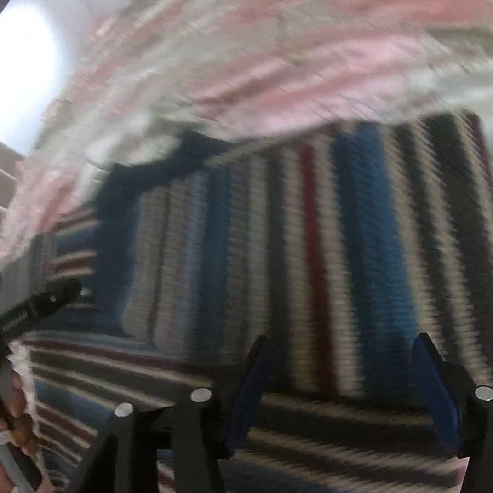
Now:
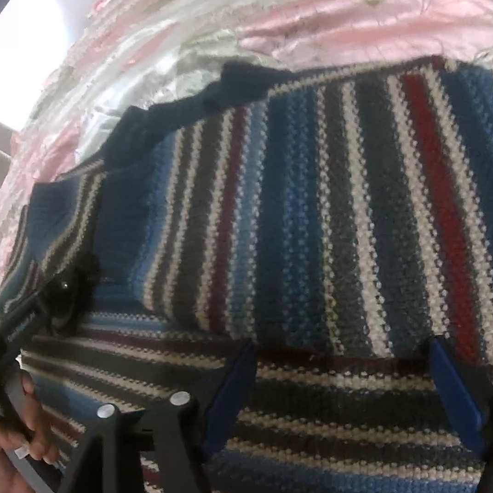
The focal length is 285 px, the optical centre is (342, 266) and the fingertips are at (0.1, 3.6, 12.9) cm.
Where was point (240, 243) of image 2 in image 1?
[191, 291]
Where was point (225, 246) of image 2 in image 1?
[180, 292]
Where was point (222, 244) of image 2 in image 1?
[178, 291]
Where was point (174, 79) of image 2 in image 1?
[145, 141]
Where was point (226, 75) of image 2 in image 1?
[181, 143]
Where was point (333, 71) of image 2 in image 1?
[255, 141]
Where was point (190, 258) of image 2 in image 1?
[157, 299]
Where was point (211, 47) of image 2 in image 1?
[173, 113]
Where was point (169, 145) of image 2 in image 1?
[141, 206]
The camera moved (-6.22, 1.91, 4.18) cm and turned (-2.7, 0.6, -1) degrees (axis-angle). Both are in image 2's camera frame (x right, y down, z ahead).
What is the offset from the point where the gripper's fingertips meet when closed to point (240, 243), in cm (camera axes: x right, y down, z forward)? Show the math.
Match in image 1: (191, 291)
Lens distortion: too large to triangulate
Estimated depth: about 14.3 cm
Right of the camera: about -5.4 cm
Down from the camera: about -1.2 cm
Offset = (right, down, depth) - fingertips = (-5.4, -1.2, 14.3) - (0.1, 3.6, 12.9) = (-5.5, -4.8, 1.4) cm
If I closed now, would that point be between the fingertips? no
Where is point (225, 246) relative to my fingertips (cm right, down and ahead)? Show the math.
Match in image 1: (180, 292)
Lens distortion: too large to triangulate
Estimated depth: about 14.4 cm
Right of the camera: about -6.3 cm
Down from the camera: about -1.0 cm
Offset = (right, down, depth) - fingertips = (-6.3, -1.0, 14.4) - (0.1, 3.6, 12.9) = (-6.4, -4.6, 1.5) cm
If I closed now, would that point be between the fingertips? no
